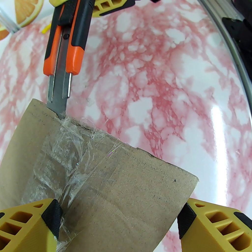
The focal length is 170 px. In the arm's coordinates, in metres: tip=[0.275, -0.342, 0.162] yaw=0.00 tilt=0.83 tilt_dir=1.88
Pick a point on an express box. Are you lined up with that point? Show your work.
Express box: at (116, 187)
Going straight down, the gripper lands at: (109, 203)
Gap right in the image ≈ 0.006 m
Gap up in the image ≈ 0.010 m
Image right, in the arm's axes = (cos(yaw), sin(yaw)) = (cos(0.00), sin(0.00)) = (1.000, 0.000)
Image up, in the arm's axes = (-sin(yaw), cos(yaw)) = (0.000, 1.000)
Move = gap right × image right + gap up × image up = 0.006 × (1.000, 0.000) + 0.010 × (0.000, 1.000) = (0.006, 0.010) m
Goal = tip + move = (0.275, -0.342) + (0.006, 0.010) = (0.281, -0.332) m
Distance to move = √(0.006² + 0.010²) = 0.012 m
Lined up (within 0.02 m)? 0.012 < 0.02, so yes
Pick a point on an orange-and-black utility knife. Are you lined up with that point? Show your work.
Orange-and-black utility knife: at (65, 44)
Going straight down, the gripper lands at: (109, 203)
Gap right in the image ≈ -0.030 m
Gap up in the image ≈ 0.111 m
Image right, in the arm's axes = (cos(yaw), sin(yaw)) = (cos(0.00), sin(0.00)) = (1.000, 0.000)
Image up, in the arm's axes = (-sin(yaw), cos(yaw)) = (0.000, 1.000)
Move = gap right × image right + gap up × image up = -0.030 × (1.000, 0.000) + 0.111 × (0.000, 1.000) = (-0.030, 0.111) m
Goal = tip + move = (0.275, -0.342) + (-0.030, 0.111) = (0.245, -0.231) m
Distance to move = √((-0.030)² + 0.111²) = 0.115 m
Lined up (within 0.02 m)? 0.115 ≥ 0.02, so no
